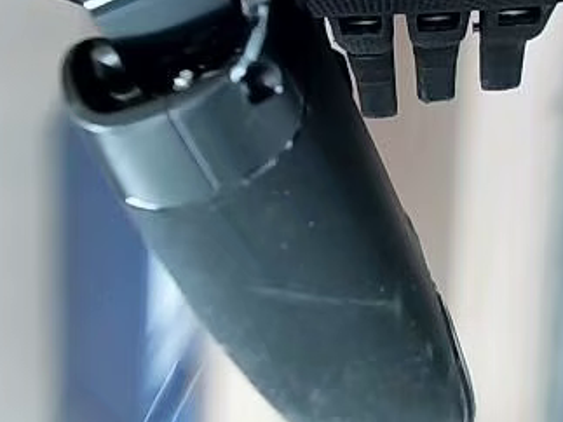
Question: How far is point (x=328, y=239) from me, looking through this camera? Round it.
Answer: 8 cm

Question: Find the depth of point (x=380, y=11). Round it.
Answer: 8 cm

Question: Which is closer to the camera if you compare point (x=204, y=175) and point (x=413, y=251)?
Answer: Point (x=204, y=175)

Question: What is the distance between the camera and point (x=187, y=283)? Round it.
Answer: 8 cm

